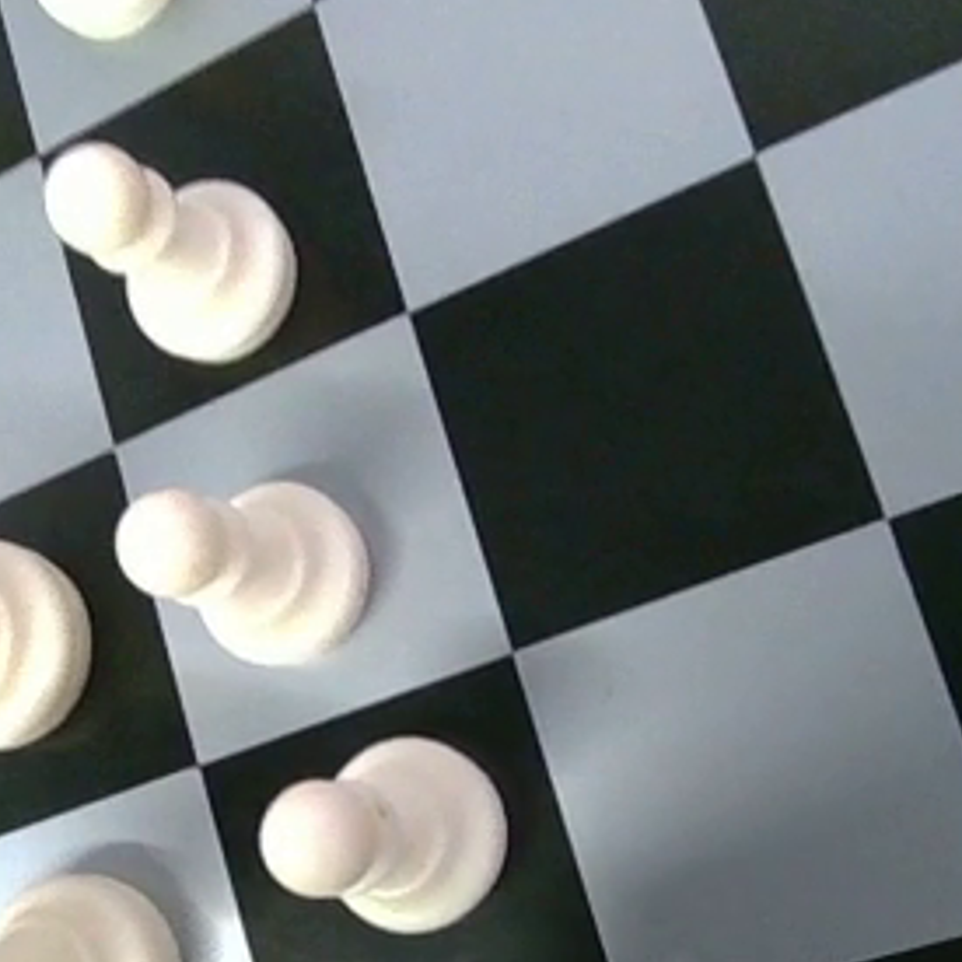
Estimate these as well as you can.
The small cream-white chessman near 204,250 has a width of 1.3cm.
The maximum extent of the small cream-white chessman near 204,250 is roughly 2.3cm.
